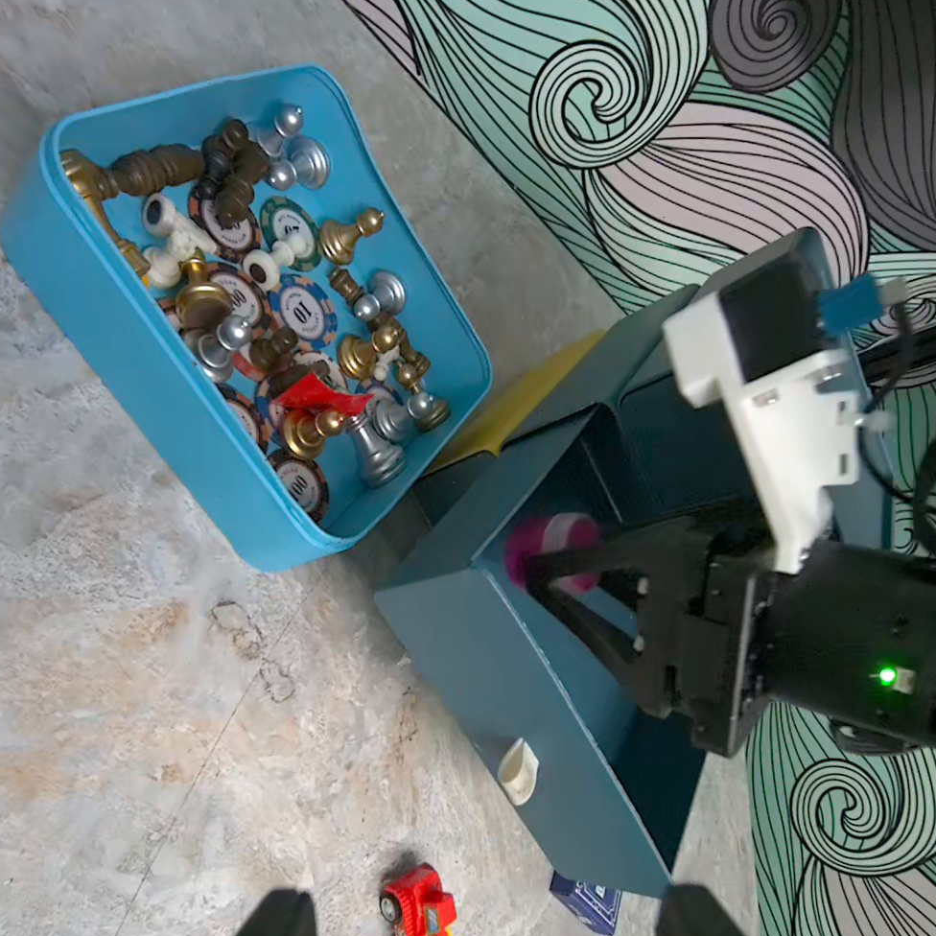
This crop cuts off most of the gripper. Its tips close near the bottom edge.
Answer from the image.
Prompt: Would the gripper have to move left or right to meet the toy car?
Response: left

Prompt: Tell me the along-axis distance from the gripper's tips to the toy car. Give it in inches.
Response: 6.2 inches

